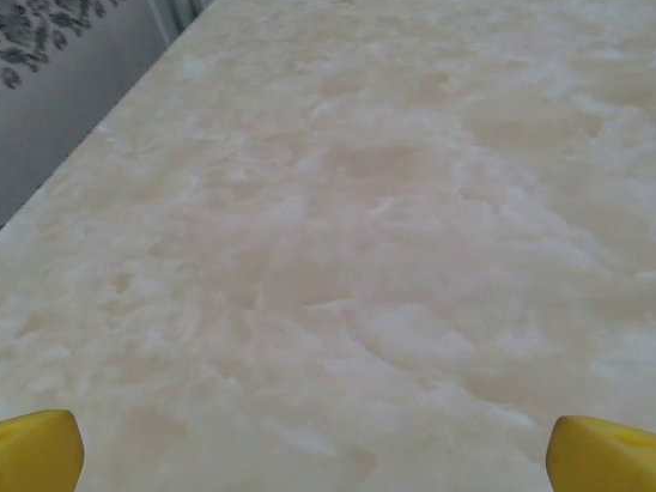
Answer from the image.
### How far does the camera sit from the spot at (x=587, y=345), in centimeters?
Estimated at 17 centimeters.

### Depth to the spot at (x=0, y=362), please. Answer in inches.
8 inches from the camera.

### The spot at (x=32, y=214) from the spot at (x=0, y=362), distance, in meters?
They're about 0.11 meters apart.

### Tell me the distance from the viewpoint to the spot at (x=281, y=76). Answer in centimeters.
It's about 35 centimeters away.

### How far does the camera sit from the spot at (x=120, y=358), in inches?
Maybe 8 inches.

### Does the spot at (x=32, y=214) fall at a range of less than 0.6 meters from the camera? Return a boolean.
true

